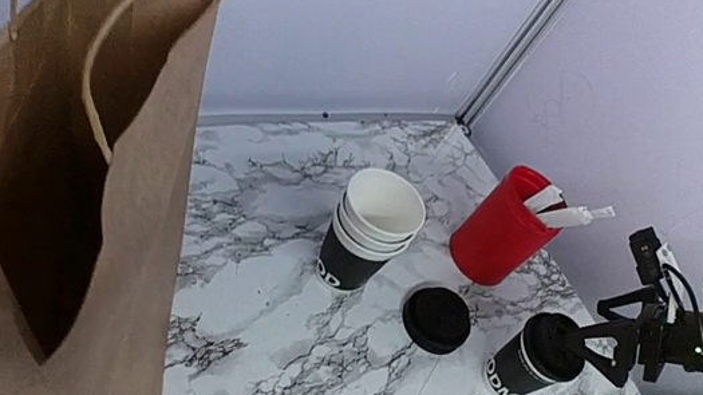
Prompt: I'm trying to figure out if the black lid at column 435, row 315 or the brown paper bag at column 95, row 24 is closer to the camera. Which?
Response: The brown paper bag.

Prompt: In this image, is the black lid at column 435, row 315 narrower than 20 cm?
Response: Yes.

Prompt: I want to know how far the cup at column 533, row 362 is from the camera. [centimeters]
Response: 46.6 cm.

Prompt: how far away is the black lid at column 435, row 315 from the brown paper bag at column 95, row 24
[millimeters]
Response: 470 mm.

